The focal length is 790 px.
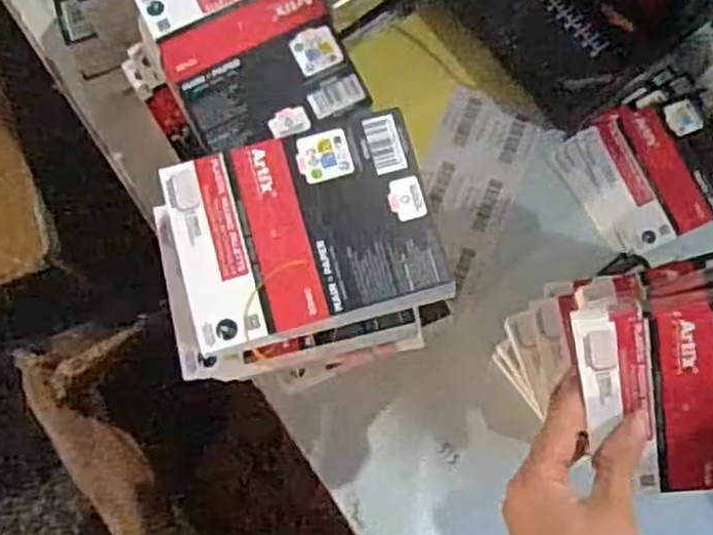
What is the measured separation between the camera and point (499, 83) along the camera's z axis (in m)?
0.63

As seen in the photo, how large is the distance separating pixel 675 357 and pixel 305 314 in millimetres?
183

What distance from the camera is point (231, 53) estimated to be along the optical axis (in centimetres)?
47.7

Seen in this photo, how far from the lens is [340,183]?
0.41 metres

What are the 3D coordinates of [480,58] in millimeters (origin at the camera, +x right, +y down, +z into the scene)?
(102, -169, 628)

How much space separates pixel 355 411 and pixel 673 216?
0.925ft

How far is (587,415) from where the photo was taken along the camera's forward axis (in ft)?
1.29

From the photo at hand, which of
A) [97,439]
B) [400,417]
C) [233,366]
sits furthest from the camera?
[97,439]

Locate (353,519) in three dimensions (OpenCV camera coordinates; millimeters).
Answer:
(0, 181, 572)

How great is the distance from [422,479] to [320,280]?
240mm

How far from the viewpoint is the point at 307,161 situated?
411 millimetres

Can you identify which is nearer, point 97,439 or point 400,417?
point 400,417

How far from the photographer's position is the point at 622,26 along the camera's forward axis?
1.876ft

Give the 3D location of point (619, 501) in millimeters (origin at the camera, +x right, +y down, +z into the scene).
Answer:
(126, 111, 368)

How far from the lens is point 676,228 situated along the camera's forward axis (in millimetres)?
584

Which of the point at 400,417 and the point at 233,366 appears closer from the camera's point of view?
the point at 233,366

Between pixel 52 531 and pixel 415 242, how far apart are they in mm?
1007

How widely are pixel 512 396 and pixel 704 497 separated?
0.504 ft

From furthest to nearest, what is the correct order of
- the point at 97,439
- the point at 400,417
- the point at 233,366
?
the point at 97,439, the point at 400,417, the point at 233,366

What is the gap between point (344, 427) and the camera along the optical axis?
579 mm

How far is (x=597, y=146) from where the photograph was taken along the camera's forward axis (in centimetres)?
60.7

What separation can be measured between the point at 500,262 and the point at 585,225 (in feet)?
0.24
